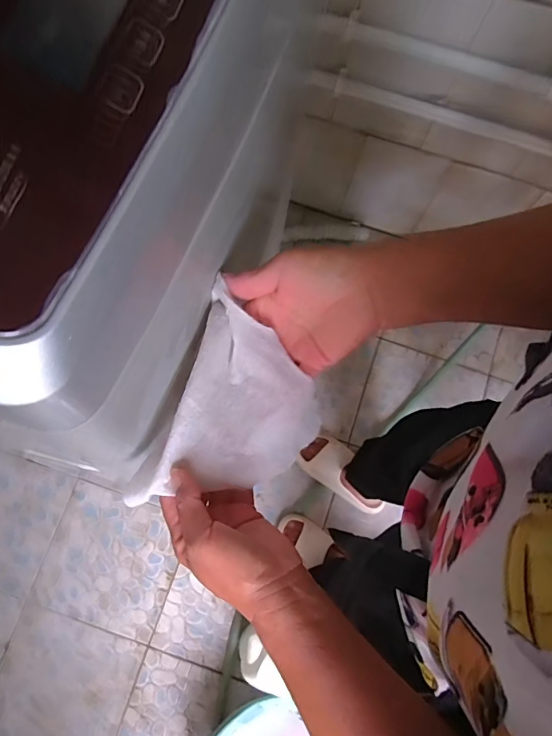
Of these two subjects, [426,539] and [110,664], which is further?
[110,664]

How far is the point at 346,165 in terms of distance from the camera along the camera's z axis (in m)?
1.132

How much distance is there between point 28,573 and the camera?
3.123ft

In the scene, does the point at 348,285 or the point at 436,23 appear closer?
the point at 348,285

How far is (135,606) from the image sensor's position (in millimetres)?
933

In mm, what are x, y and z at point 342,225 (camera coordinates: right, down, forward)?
(162, -348, 1266)

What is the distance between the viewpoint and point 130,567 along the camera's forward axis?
3.156ft

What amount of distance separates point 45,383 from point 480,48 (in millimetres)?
932

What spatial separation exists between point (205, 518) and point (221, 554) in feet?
0.101

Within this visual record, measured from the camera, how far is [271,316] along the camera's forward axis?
352mm

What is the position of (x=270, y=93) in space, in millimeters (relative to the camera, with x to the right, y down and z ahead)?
(-21, -518, 981)

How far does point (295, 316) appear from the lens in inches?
13.74

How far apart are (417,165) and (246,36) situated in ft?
1.432

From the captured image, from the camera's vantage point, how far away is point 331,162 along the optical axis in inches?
44.53

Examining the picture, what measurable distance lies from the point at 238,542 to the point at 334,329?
160mm

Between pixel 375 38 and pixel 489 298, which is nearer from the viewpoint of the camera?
pixel 489 298

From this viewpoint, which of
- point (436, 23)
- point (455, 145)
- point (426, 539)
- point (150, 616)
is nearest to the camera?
point (426, 539)

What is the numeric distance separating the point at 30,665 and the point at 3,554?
0.836 ft

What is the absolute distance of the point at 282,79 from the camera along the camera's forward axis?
0.957 m

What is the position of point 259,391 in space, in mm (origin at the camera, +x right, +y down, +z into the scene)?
(-14, 22, 342)

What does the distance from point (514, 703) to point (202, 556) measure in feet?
0.578

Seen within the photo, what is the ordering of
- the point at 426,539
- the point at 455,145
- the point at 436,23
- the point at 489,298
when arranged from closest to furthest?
the point at 489,298 < the point at 426,539 < the point at 436,23 < the point at 455,145

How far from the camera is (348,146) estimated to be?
42.86 inches
